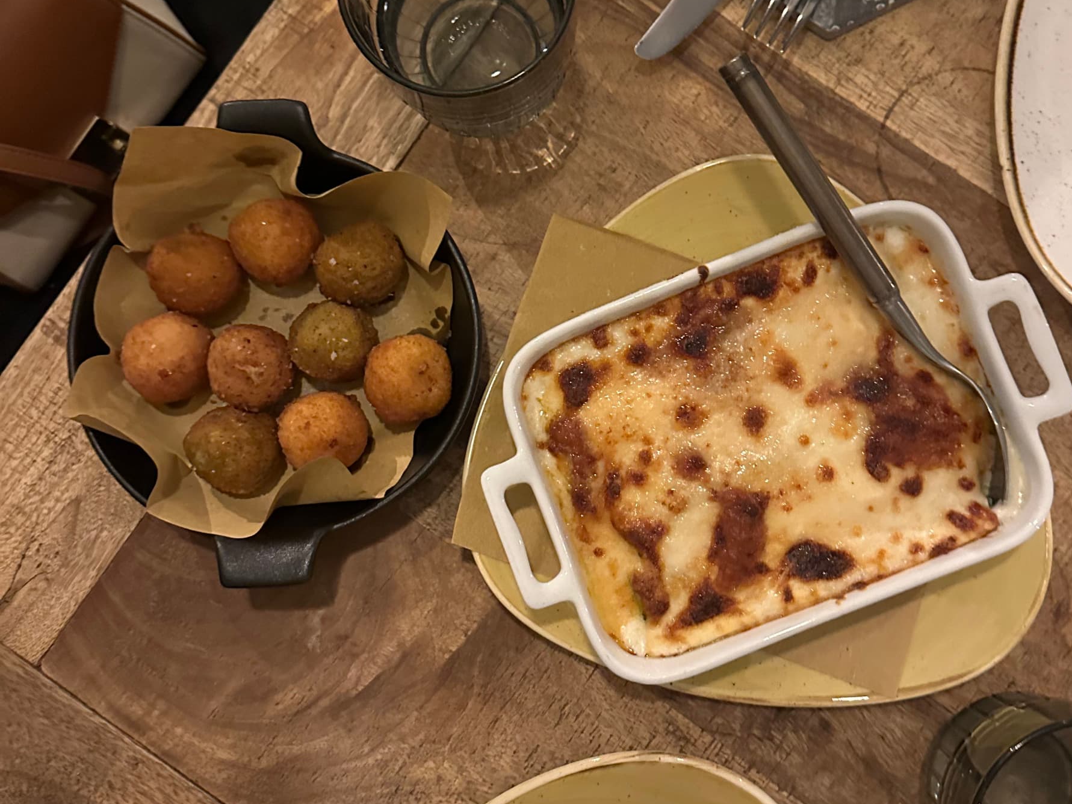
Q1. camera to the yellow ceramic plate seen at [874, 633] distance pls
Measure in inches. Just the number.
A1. 21.5

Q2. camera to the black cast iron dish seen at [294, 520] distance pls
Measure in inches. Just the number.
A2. 21.0

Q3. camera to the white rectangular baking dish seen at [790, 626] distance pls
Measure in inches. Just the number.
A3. 20.1

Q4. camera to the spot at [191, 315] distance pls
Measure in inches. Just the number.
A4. 21.8

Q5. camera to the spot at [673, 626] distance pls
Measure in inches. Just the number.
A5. 21.0

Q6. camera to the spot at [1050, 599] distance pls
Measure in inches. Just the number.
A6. 22.0

